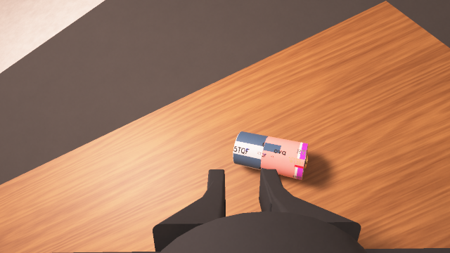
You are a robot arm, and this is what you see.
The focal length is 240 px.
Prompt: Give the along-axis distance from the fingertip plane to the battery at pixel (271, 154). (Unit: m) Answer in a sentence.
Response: The forward distance from the fingertips along the gripper's axis to the battery at pixel (271, 154) is 0.047 metres.

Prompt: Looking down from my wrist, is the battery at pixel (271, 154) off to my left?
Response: no

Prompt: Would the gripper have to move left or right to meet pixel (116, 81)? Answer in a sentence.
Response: Relative to the end effector, pixel (116, 81) falls on the left.

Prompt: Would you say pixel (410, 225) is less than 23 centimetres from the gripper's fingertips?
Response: yes

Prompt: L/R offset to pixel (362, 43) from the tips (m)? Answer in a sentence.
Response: I need to move sideways to line up with pixel (362, 43), and the move is 0.118 metres to the right.

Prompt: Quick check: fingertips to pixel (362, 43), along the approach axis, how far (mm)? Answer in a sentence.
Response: For the fingertips to be even with pixel (362, 43), the arm must advance 129 millimetres.

